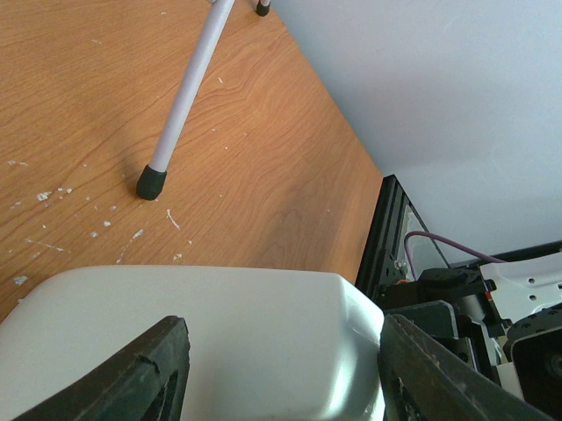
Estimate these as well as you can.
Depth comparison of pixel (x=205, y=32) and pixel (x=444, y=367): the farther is pixel (x=205, y=32).
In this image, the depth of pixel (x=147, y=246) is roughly 27.0 cm.
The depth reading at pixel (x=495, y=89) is 55.9 cm.
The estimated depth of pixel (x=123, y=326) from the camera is 13.1 cm.
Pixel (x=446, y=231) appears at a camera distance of 75.3 cm.
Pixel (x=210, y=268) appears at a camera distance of 13.0 cm.
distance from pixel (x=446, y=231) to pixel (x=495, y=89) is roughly 31.3 cm
